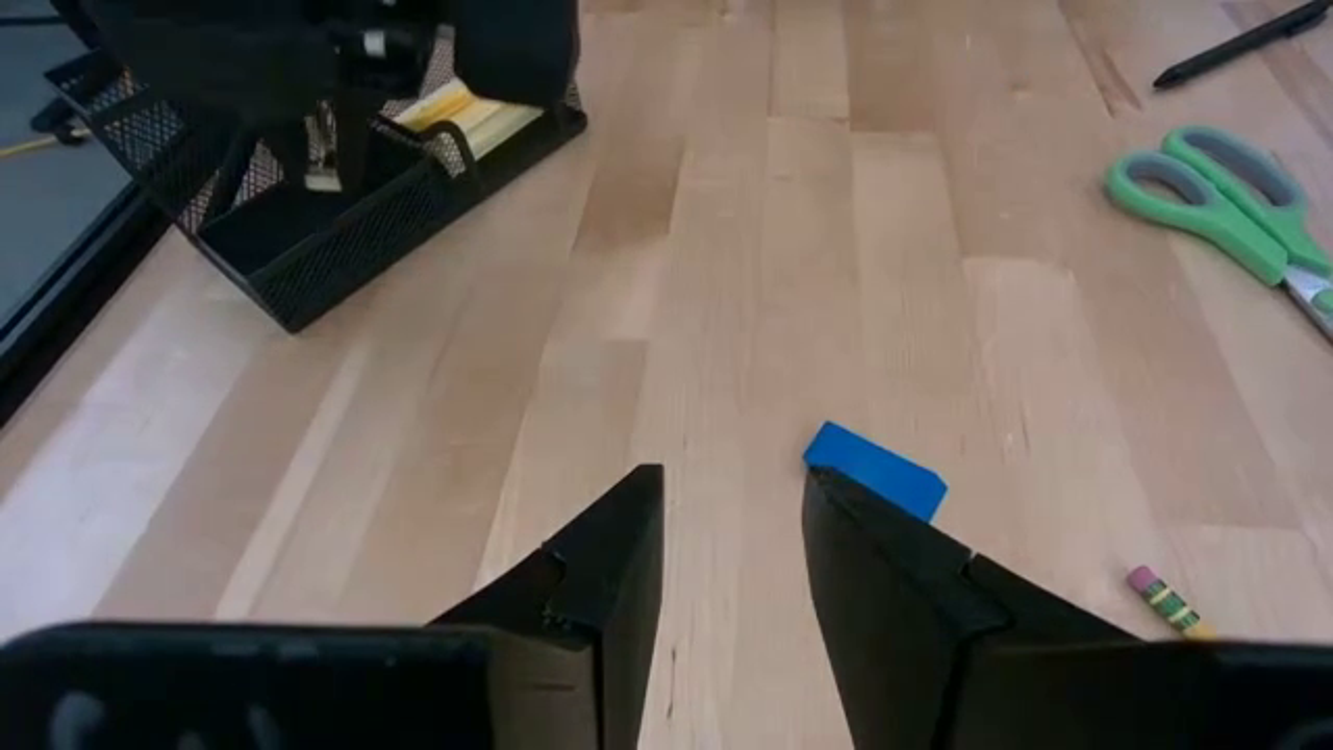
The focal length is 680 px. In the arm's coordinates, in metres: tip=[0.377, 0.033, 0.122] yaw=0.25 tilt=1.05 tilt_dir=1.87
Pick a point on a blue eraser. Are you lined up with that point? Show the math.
Blue eraser: pixel (904, 482)
Going straight down, the gripper lands at: (742, 710)
Gap right in the image ~ 0.063 m
Gap up in the image ~ 0.074 m
Image right, in the arm's axes = (cos(yaw), sin(yaw)) = (cos(0.25), sin(0.25)) = (0.969, 0.247)
Image up, in the arm's axes = (-sin(yaw), cos(yaw)) = (-0.247, 0.969)
Move = gap right * image right + gap up * image up = 0.063 * (0.969, 0.247) + 0.074 * (-0.247, 0.969) = (0.043, 0.087) m
Goal = tip + move = (0.377, 0.033) + (0.043, 0.087) = (0.420, 0.120) m
Length of the move = sqrt(0.043**2 + 0.087**2) = 0.097 m
Lined up (within 0.02 m)? 0.097 >= 0.02, so no
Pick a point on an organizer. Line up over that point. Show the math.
Organizer: pixel (298, 242)
Going straight down, the gripper lands at: (742, 710)
Gap right in the image ~ -0.187 m
Gap up in the image ~ 0.186 m
Image right, in the arm's axes = (cos(yaw), sin(yaw)) = (cos(0.25), sin(0.25)) = (0.969, 0.247)
Image up, in the arm's axes = (-sin(yaw), cos(yaw)) = (-0.247, 0.969)
Move = gap right * image right + gap up * image up = -0.187 * (0.969, 0.247) + 0.186 * (-0.247, 0.969) = (-0.227, 0.134) m
Goal = tip + move = (0.377, 0.033) + (-0.227, 0.134) = (0.150, 0.167) m
Length of the move = sqrt((-0.227)**2 + 0.134**2) = 0.264 m
Lined up before the move (within 0.02 m)? 0.264 >= 0.02, so no
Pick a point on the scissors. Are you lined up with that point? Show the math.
Scissors: pixel (1242, 209)
Going straight down, the gripper lands at: (742, 710)
Gap right in the image ~ 0.241 m
Gap up in the image ~ 0.202 m
Image right, in the arm's axes = (cos(yaw), sin(yaw)) = (cos(0.25), sin(0.25)) = (0.969, 0.247)
Image up, in the arm's axes = (-sin(yaw), cos(yaw)) = (-0.247, 0.969)
Move = gap right * image right + gap up * image up = 0.241 * (0.969, 0.247) + 0.202 * (-0.247, 0.969) = (0.184, 0.255) m
Goal = tip + move = (0.377, 0.033) + (0.184, 0.255) = (0.561, 0.288) m
Length of the move = sqrt(0.184**2 + 0.255**2) = 0.314 m
Lined up (within 0.02 m)? 0.314 >= 0.02, so no
